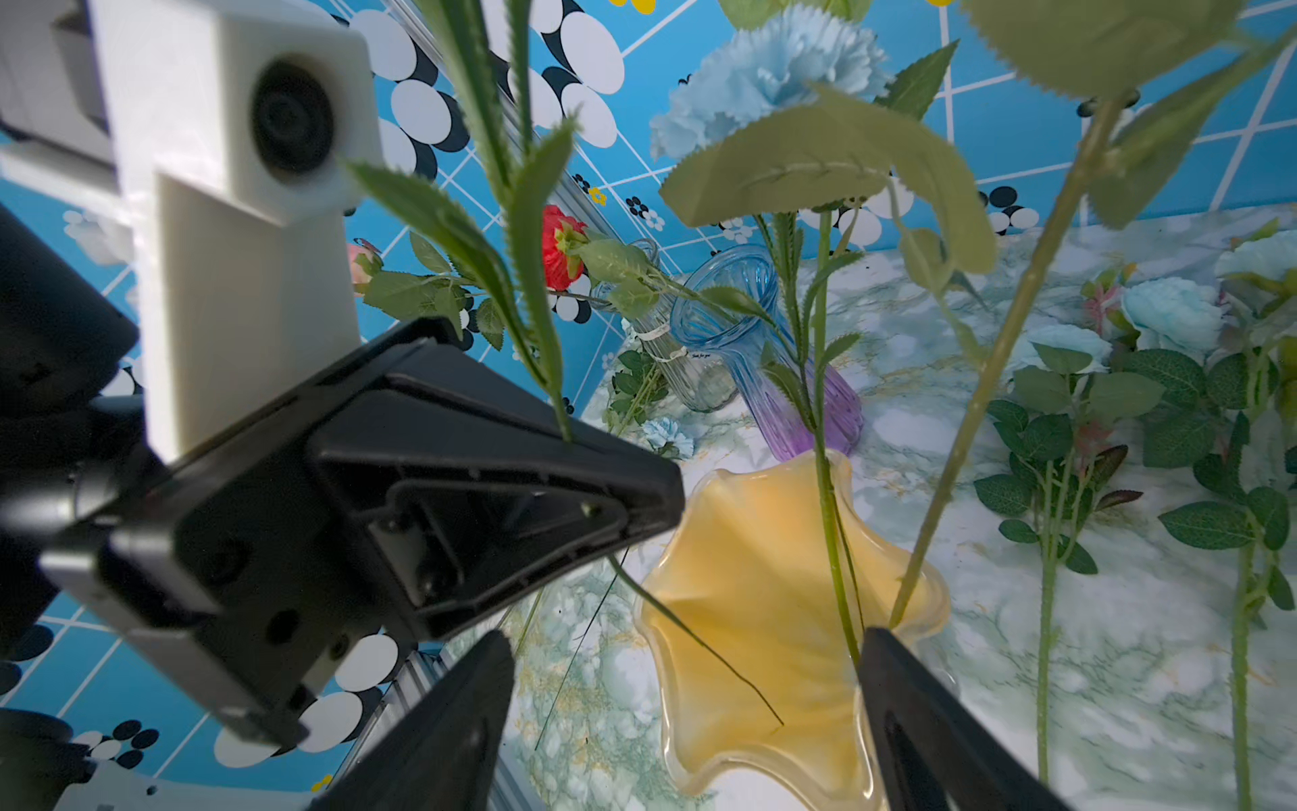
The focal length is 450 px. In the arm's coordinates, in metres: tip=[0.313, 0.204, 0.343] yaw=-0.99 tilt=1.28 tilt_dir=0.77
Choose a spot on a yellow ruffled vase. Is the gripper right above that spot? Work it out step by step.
Yellow ruffled vase: pixel (758, 596)
Spot straight below the gripper: (843, 743)
Offset right in the picture ≈ -0.047 m
Offset up in the picture ≈ 0.076 m
Picture right, in the arm's axes = (cos(yaw), sin(yaw)) = (cos(-0.99), sin(-0.99)) = (0.549, -0.836)
Picture up, in the arm's axes = (-sin(yaw), cos(yaw)) = (0.836, 0.549)
Move = offset right × picture right + offset up × picture up = -0.047 × (0.549, -0.836) + 0.076 × (0.836, 0.549) = (0.038, 0.081) m
Goal = tip + move = (0.313, 0.204) + (0.038, 0.081) = (0.351, 0.285) m
Length of the move = √(0.038² + 0.081²) = 0.089 m
Lined up (within 0.02 m)? 0.089 ≥ 0.02, so no
